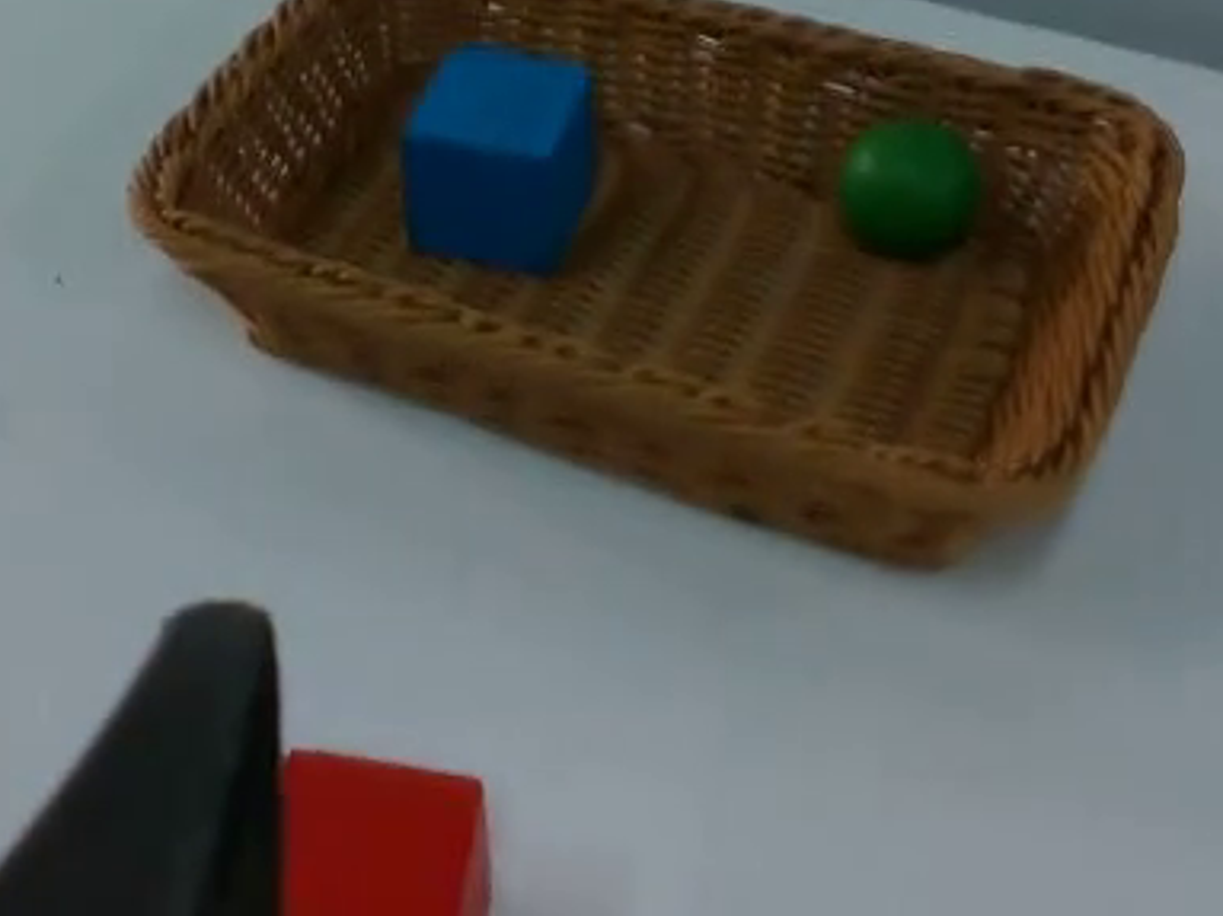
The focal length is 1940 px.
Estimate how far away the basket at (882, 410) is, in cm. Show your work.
Physical size ≈ 29.7 cm
Edges: (206, 86), (1129, 365)
Size in the image = √((1129 - 206)² + (365 - 86)²) = 964 px
Distance = focal length · physical size / size in the image = 1940 · 29.7 / 964 = 59.8 cm
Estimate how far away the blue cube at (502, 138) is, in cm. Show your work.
Physical size ≈ 7.2 cm
Edges: (477, 264), (520, 51)
Size in the image = √((520 - 477)² + (264 - 51)²) = 217 px
Distance = focal length · physical size / size in the image = 1940 · 7.2 / 217 = 64.4 cm
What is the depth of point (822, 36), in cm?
65.3
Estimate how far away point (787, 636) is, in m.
0.551
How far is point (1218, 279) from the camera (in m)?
0.641
